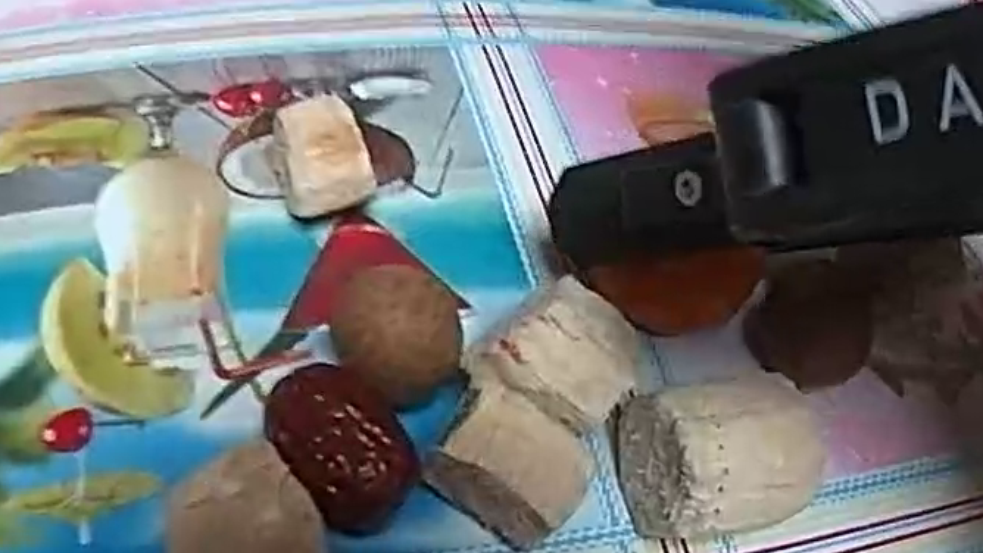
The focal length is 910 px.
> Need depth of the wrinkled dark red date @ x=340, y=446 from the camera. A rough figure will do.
Around 5 inches.
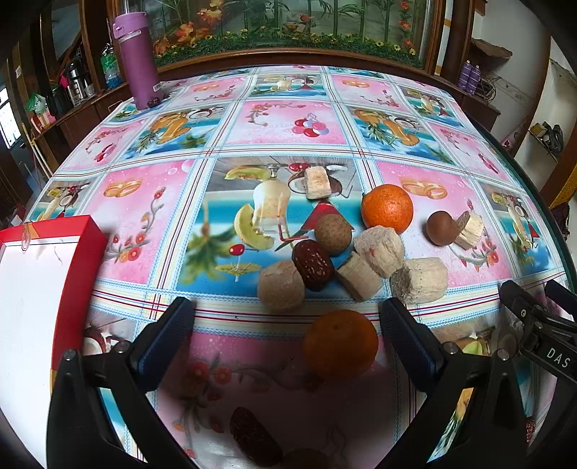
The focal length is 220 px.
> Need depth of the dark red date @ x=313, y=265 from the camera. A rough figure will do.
Around 4 inches.
